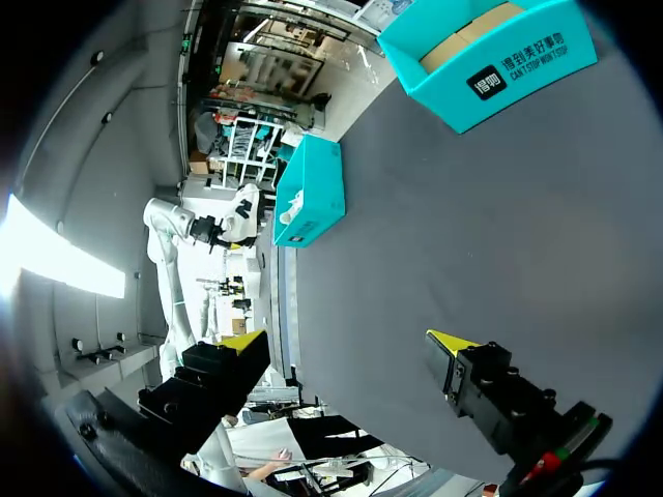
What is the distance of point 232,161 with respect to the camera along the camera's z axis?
3527 millimetres

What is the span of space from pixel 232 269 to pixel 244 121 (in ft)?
9.382

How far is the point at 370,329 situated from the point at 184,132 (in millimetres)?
4883

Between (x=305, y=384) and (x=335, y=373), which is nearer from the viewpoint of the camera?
(x=335, y=373)

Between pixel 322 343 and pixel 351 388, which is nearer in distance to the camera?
pixel 351 388

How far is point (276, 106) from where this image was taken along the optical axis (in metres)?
2.619

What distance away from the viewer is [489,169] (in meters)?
0.274

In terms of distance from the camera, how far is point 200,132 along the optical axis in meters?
2.341

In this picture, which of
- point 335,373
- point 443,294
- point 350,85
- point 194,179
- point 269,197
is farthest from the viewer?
point 194,179

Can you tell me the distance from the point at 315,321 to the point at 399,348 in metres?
0.451

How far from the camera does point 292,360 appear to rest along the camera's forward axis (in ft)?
4.256

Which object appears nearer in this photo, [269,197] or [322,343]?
[322,343]

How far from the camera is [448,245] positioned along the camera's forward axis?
347mm

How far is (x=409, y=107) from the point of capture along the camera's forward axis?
0.430 metres

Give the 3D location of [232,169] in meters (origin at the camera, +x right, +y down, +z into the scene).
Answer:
(-2.607, -1.934, 4.160)

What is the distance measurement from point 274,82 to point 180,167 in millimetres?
2976

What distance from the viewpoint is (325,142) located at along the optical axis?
700 mm

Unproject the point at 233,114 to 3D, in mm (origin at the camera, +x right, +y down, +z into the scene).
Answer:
(-1743, -2143, 2475)

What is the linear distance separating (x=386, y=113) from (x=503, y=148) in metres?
0.368

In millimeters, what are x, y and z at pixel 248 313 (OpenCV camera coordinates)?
(-2122, 1245, 4175)

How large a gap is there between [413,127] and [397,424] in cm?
68.7

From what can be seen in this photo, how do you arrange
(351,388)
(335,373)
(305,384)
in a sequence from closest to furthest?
(351,388), (335,373), (305,384)

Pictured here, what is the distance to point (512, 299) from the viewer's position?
0.238 metres
